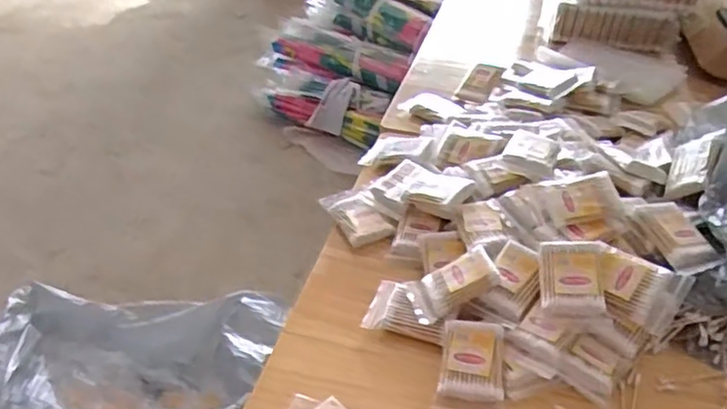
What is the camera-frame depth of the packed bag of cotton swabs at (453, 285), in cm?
60.3
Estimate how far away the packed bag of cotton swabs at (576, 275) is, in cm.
56.9
